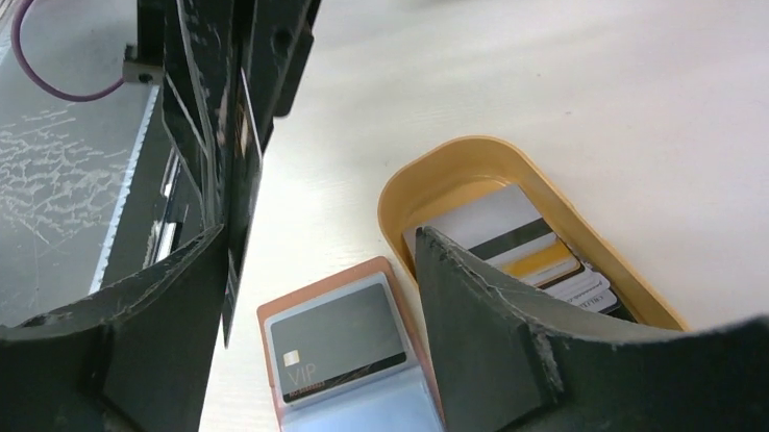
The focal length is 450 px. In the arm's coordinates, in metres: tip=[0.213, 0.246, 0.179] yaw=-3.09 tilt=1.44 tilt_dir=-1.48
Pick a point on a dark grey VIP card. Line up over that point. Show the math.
Dark grey VIP card: pixel (338, 344)
Where the gripper would land: (407, 338)
Offset right in the image ≈ -0.045 m
Offset up in the image ≈ 0.000 m
Image right, in the arm's axes = (cos(yaw), sin(yaw)) = (cos(-3.09), sin(-3.09)) = (-0.999, -0.052)
Image up, in the arm's axes = (-sin(yaw), cos(yaw)) = (0.052, -0.999)
Move = offset right × image right + offset up × image up = -0.045 × (-0.999, -0.052) + 0.000 × (0.052, -0.999) = (0.045, 0.002) m
Target = tip + move = (0.213, 0.246) + (0.045, 0.002) = (0.258, 0.248) m
Distance to move = √(0.045² + 0.002²) = 0.045 m
Lined up to begin with (within 0.02 m)? 0.045 ≥ 0.02, so no
